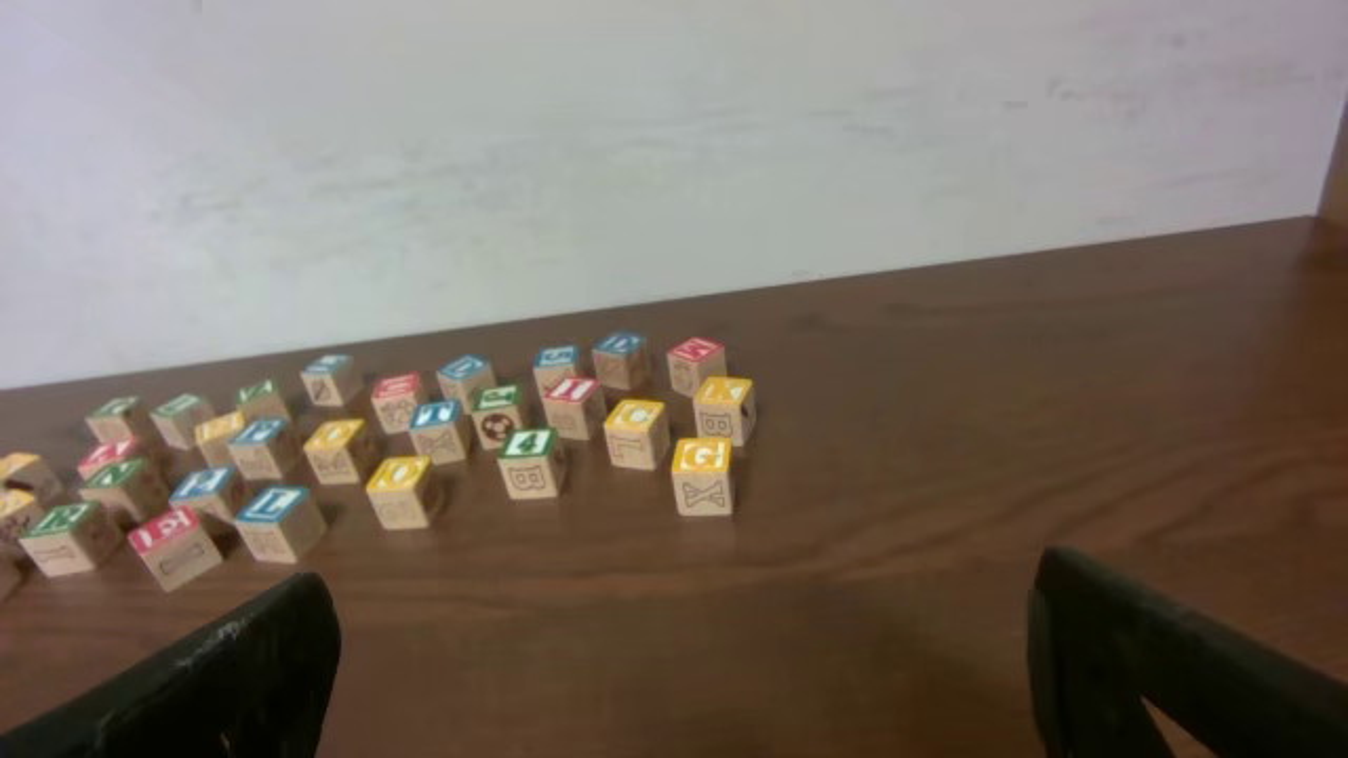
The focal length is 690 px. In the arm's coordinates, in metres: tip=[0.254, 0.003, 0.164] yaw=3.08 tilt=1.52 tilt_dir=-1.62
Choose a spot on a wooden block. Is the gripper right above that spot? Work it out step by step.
Wooden block: pixel (639, 420)
Going straight down, the gripper lands: below the picture
Error right in the picture ≈ -0.037 m
Error up in the picture ≈ 0.278 m
Picture right, in the arm's axes = (cos(yaw), sin(yaw)) = (cos(3.08), sin(3.08)) = (-0.998, 0.062)
Picture up, in the arm's axes = (-sin(yaw), cos(yaw)) = (-0.062, -0.998)
Move = error right × picture right + error up × picture up = -0.037 × (-0.998, 0.062) + 0.278 × (-0.062, -0.998) = (0.020, -0.280) m
New position = tip + move = (0.254, 0.003) + (0.020, -0.280) = (0.274, -0.277) m
Distance to move = √(0.020² + (-0.280)²) = 0.281 m
Lined up (within 0.02 m)? 0.281 ≥ 0.02, so no
